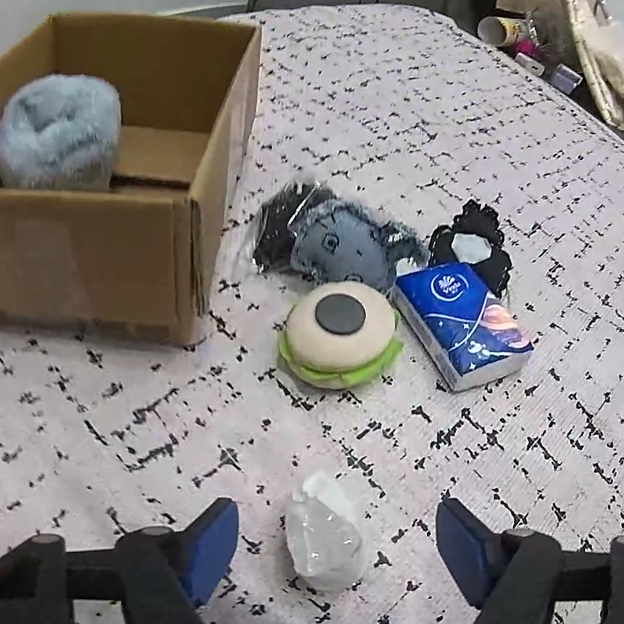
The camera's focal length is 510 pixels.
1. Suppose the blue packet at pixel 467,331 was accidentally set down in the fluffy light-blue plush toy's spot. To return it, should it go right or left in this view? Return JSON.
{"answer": "right"}
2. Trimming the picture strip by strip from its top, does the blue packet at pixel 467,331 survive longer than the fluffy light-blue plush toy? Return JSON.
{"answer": "yes"}
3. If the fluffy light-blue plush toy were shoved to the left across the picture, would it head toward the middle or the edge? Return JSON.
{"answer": "the edge"}
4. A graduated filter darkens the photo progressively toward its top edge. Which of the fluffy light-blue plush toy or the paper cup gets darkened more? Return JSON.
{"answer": "the paper cup"}
